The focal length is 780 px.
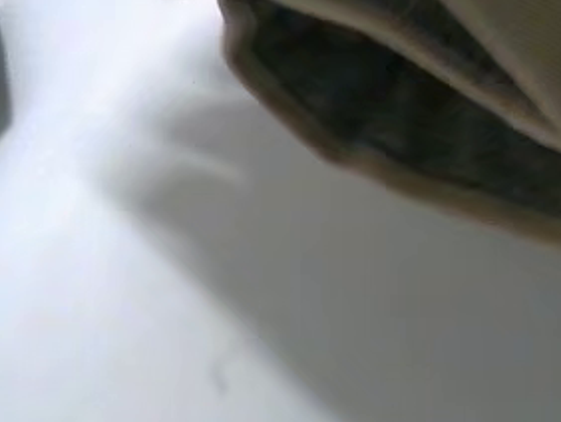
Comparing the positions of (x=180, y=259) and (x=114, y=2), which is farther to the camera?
(x=114, y=2)

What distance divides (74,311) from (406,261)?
95 millimetres

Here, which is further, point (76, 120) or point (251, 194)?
point (76, 120)

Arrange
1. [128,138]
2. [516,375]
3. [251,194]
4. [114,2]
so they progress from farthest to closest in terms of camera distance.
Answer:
[114,2] → [128,138] → [251,194] → [516,375]

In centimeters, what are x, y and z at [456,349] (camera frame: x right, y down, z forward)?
(3.0, 2.4, 13.5)

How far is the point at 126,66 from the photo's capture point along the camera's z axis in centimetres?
26.1

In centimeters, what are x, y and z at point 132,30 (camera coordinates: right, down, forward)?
(-5.3, -6.4, 27.4)

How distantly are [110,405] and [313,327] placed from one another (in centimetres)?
5.3

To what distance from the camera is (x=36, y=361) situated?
0.201 m

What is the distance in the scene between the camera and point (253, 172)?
0.189 meters

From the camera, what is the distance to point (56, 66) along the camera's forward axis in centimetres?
29.8

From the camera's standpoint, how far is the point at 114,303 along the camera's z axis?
0.635 feet

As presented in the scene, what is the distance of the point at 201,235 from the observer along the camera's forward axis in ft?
0.615

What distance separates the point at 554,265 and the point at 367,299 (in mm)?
34

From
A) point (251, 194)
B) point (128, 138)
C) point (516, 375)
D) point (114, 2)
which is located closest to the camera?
point (516, 375)

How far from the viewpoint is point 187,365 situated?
167 millimetres

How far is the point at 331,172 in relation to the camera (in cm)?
17.4

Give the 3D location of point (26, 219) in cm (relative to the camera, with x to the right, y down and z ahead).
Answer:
(-8.0, 0.3, 24.6)

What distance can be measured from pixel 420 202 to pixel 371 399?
0.039 m

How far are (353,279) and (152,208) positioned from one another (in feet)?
0.237

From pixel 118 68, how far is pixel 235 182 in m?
0.095

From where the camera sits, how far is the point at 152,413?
6.53 inches
